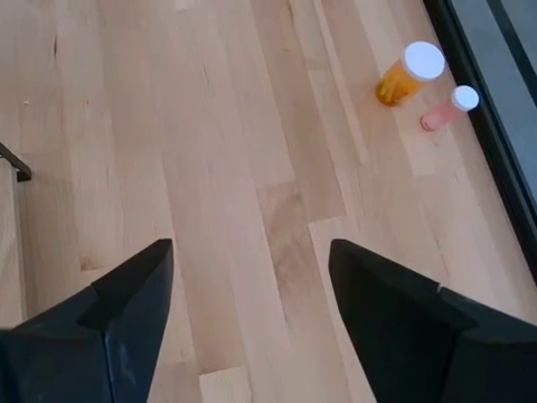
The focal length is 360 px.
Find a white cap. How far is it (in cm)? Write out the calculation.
Pixel: (424, 62)
Edges: (403, 61), (444, 61)
Apparent size = 444 - 403 = 41 px
Real size ≈ 4.5 cm
Depth = focal length × real size / apparent size = 360 × 4.5 / 41 = 39.5 cm
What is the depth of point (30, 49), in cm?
40.3
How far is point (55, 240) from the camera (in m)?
0.353
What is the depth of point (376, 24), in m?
0.470
